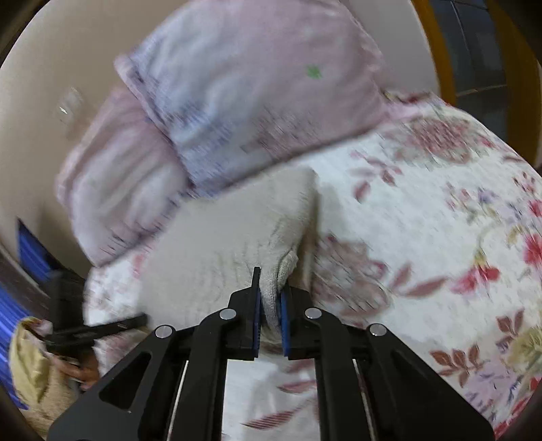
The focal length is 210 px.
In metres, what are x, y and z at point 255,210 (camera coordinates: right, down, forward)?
(-0.015, -0.011, 0.220)

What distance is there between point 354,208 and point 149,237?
1.464ft

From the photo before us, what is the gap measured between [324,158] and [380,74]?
20.9 cm

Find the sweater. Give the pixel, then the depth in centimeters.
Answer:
(223, 244), 21.5 centimeters

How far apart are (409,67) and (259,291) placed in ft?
1.719

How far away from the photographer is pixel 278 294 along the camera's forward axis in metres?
0.098

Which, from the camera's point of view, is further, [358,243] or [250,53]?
[250,53]

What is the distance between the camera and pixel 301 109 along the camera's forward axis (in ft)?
0.954

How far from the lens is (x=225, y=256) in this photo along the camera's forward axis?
0.201 meters

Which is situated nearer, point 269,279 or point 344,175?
point 269,279

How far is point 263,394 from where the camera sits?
0.433 feet

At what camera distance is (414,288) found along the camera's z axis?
0.134 meters

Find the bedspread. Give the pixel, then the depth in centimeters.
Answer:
[423,221], 16.7 centimeters

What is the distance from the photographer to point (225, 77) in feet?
0.886

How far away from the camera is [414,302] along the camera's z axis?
0.418 ft

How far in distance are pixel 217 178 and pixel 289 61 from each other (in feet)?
0.820

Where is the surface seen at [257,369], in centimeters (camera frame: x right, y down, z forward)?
(-1.1, 13.3, 15.2)

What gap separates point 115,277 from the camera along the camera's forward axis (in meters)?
0.448

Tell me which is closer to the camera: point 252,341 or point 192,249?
point 252,341
